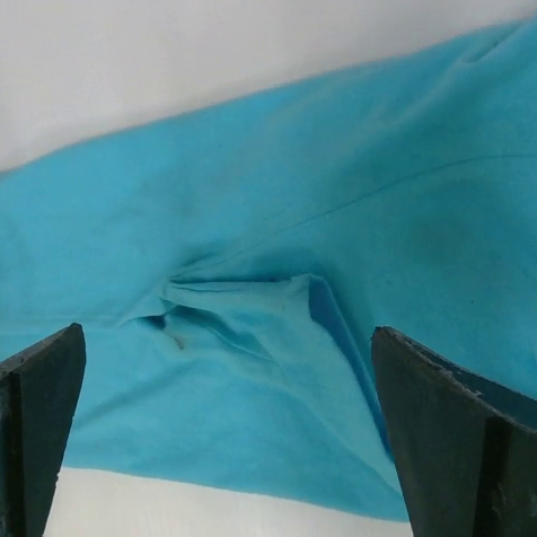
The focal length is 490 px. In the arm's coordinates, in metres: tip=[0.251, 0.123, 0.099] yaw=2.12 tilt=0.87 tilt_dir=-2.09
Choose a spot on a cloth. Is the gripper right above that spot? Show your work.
Cloth: at (454, 193)
Going straight down, the gripper lands at: (326, 292)
Error right in the picture ≈ 0.052 m
Error up in the picture ≈ 0.045 m
Picture right, in the arm's axes = (cos(yaw), sin(yaw)) = (cos(2.12), sin(2.12)) = (-0.522, 0.853)
Picture up, in the arm's axes = (-sin(yaw), cos(yaw)) = (-0.853, -0.522)
Move = error right × picture right + error up × picture up = 0.052 × (-0.522, 0.853) + 0.045 × (-0.853, -0.522) = (-0.066, 0.021) m
Goal = tip + move = (0.251, 0.123) + (-0.066, 0.021) = (0.185, 0.144) m
Length of the move = √((-0.066)² + 0.021²) = 0.069 m
Lined up (within 0.02 m)? 0.069 ≥ 0.02, so no
